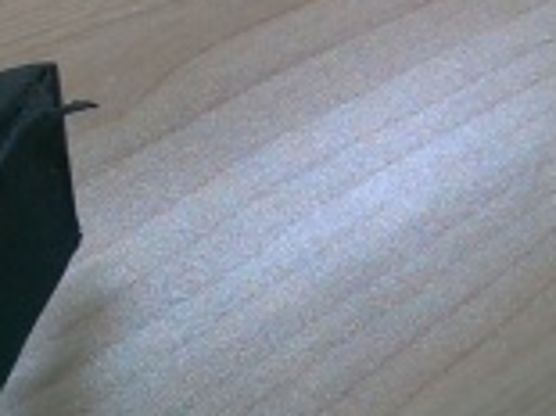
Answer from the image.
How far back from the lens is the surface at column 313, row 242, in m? Somewhere near 0.134 metres.
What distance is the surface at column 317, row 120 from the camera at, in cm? 14.4 centimetres from the camera.
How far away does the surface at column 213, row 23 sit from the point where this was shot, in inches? It's 5.9 inches away.
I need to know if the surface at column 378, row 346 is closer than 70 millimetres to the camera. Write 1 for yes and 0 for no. 0
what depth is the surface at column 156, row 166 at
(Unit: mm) Somewhere near 136 millimetres.
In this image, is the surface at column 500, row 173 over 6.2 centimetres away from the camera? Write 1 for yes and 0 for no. 1
